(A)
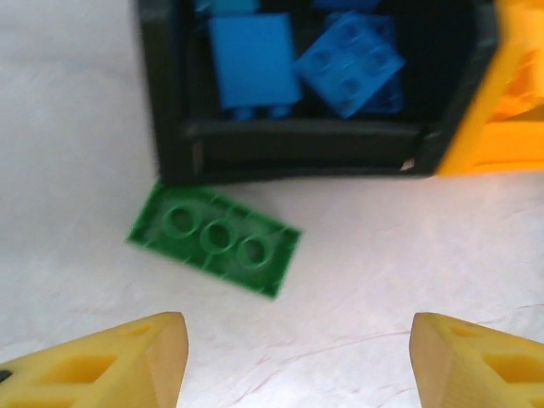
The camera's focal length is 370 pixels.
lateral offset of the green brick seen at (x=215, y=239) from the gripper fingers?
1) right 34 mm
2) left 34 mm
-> 2
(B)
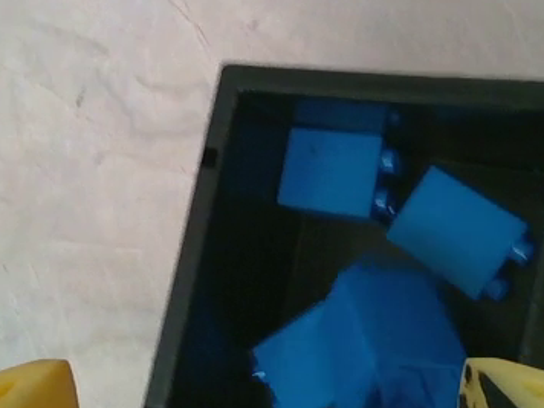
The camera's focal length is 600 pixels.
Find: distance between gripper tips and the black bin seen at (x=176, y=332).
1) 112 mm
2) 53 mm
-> 1
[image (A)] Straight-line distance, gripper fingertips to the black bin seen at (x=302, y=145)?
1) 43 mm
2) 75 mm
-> 2
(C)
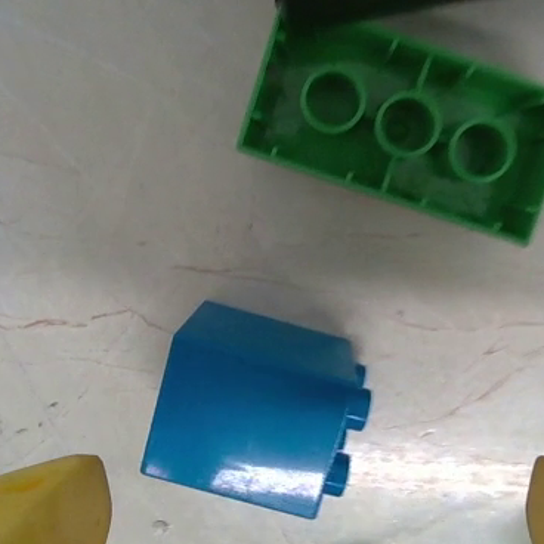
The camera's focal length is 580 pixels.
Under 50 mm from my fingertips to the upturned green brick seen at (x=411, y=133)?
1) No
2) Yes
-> 1
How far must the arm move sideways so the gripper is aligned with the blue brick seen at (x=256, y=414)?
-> left 12 mm
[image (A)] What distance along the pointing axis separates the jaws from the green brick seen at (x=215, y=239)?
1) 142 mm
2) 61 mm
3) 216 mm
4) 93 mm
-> 2
